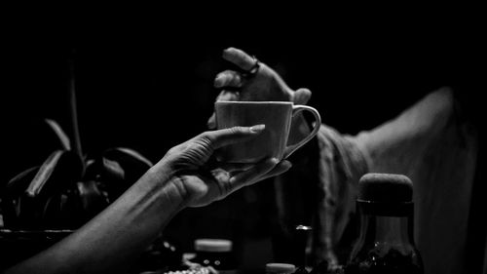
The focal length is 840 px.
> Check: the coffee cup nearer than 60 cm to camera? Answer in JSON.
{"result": false}
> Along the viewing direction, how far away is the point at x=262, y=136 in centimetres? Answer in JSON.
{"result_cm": 97.4}
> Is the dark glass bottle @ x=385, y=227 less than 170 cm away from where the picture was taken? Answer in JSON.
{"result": true}
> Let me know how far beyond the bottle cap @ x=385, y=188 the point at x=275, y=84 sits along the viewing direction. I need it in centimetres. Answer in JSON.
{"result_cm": 52.6}
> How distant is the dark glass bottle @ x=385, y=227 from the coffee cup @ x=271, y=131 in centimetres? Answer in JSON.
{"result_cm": 17.8}
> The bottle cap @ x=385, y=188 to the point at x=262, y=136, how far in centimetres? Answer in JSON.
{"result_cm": 15.2}
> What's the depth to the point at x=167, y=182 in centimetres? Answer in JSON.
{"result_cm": 101.0}
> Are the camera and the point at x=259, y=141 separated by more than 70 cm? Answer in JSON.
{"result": true}
